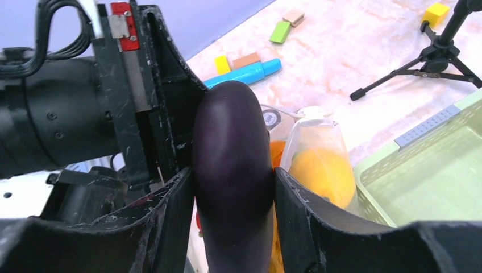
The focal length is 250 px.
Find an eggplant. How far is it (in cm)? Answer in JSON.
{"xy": [231, 156], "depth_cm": 11.8}
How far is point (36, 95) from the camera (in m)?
0.110
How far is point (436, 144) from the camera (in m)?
0.335
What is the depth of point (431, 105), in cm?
36.1
